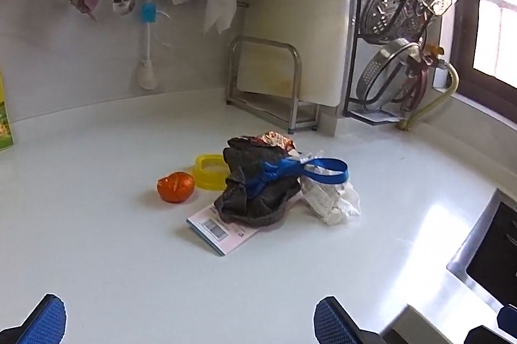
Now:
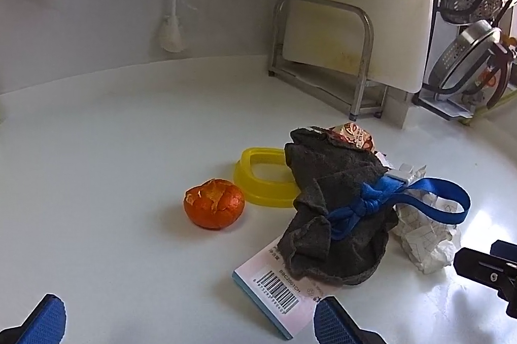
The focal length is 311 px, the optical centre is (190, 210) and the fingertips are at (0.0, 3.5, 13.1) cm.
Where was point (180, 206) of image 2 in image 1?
[154, 190]
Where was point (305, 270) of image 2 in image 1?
[231, 216]
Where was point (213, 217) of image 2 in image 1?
[174, 192]
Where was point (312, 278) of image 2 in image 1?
[237, 222]
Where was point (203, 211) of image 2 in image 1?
[168, 189]
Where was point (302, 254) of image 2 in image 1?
[230, 208]
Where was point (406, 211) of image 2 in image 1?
[305, 181]
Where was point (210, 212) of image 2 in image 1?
[172, 189]
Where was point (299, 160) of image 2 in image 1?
[231, 157]
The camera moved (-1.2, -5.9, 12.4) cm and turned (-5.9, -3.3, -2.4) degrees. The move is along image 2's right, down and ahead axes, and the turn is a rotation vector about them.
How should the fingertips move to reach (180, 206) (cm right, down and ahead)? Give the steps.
Same point in image 1: (154, 190)
Lens distortion: small
Without the rotation = (154, 190) rotated by (5.9, 3.3, 2.4) degrees = (173, 157)
Shift in y = 157 − 206 = -49 px
Pixels from centre = 157 − 210 = -53 px
Depth = (focal length × move down − pixels from centre × move ahead) / shift = (311 × (-5.9) − (-53) × 12.4) / (-49) = (-1834.9 − (-657.2)) / (-49) = -1177.7 / (-49) = 24.0 cm
Right of the camera = (x − centre x) × depth / focal length = (180 − 190) × 24.0 / 311 = -0.8 cm
Down from the camera = (y − centre y) × depth / focal length = (206 − 210) × 24.0 / 311 = -0.3 cm
Offset = (right, down, depth) − fingertips = (-0.8, -0.3, 24.0) − (0.0, 3.5, 13.1) = (-0.8, -3.8, 10.9) cm
Between the fingers? no
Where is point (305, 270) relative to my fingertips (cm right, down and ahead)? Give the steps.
Same point in image 1: (231, 216)
Lens distortion: small
Without the rotation = (231, 216) rotated by (5.9, 3.3, 2.4) degrees = (250, 186)
Shift in y = 186 − 270 = -84 px
Pixels from centre = 186 − 210 = -24 px
Depth = (focal length × move down − pixels from centre × move ahead) / shift = (311 × (-5.9) − (-24) × 12.4) / (-84) = (-1834.9 − (-297.6)) / (-84) = -1537.3 / (-84) = 18.3 cm
Right of the camera ≈ 7.2 cm
Down from the camera ≈ 3.7 cm
Offset = (right, down, depth) − fingertips = (7.2, 3.7, 18.3) − (0.0, 3.5, 13.1) = (7.2, 0.2, 5.2) cm
Between the fingers? no
